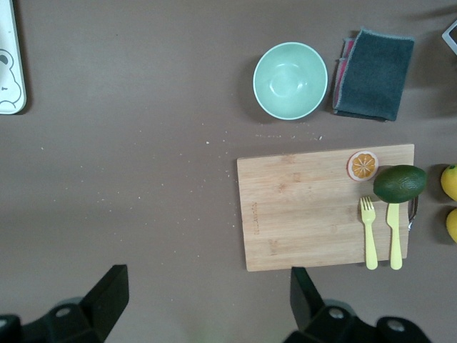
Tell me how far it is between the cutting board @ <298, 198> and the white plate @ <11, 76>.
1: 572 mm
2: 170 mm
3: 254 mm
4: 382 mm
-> 1
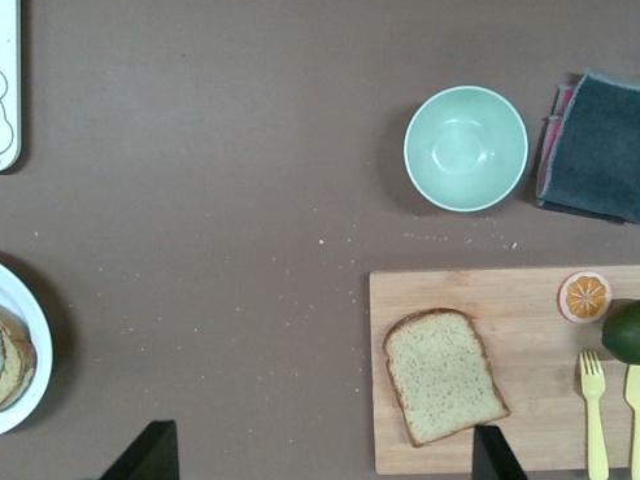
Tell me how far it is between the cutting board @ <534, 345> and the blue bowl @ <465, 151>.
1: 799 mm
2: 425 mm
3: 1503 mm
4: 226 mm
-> 4
